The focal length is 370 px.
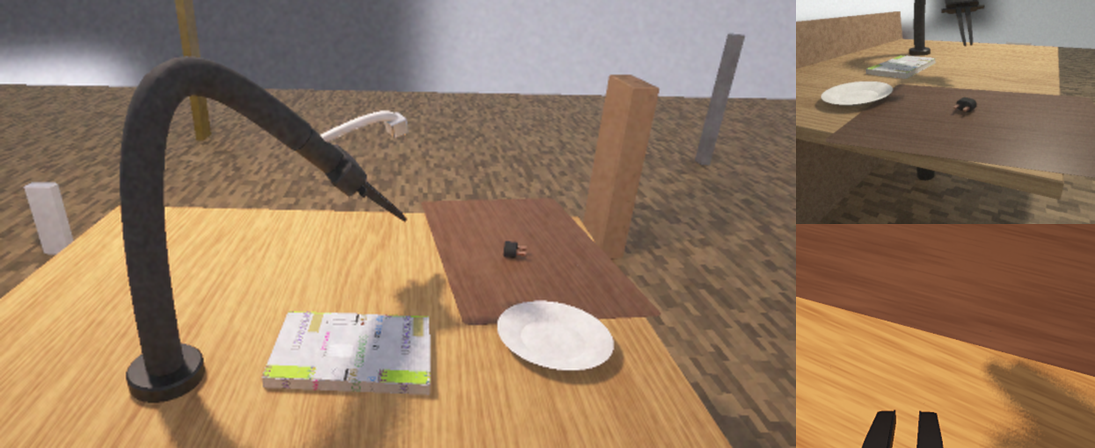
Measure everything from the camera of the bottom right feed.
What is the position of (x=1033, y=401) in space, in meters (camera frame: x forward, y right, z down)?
(0.245, 0.059, 0.044)

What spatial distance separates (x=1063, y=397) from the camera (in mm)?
245

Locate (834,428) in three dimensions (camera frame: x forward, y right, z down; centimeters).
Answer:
(24.4, -7.5, 6.2)

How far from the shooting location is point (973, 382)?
0.251 meters

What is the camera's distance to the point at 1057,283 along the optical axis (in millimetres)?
274

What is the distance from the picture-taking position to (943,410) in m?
0.245

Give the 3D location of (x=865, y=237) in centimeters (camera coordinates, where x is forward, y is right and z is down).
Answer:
(29.6, -6.3, -7.7)

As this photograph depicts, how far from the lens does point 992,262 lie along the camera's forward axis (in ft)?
0.927

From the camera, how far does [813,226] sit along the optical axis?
0.990 ft

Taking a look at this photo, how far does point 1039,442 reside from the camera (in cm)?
23.5

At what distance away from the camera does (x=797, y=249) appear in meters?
0.295

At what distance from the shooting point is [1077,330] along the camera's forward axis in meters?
0.261
